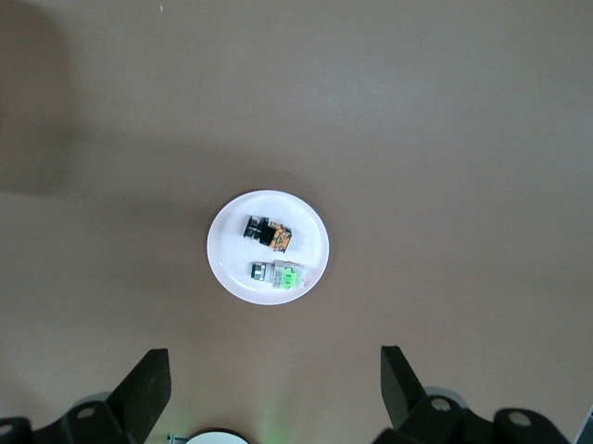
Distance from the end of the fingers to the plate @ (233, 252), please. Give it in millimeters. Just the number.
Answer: 398
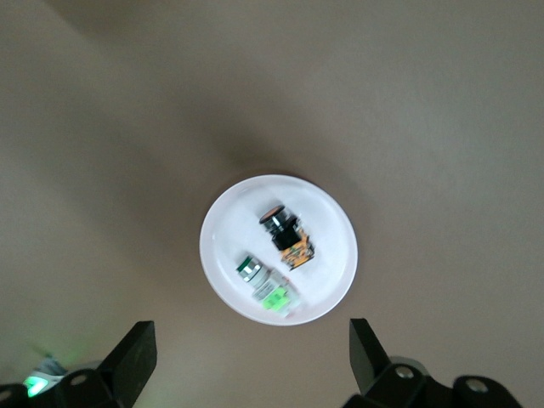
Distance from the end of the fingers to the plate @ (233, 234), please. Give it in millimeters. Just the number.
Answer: 235
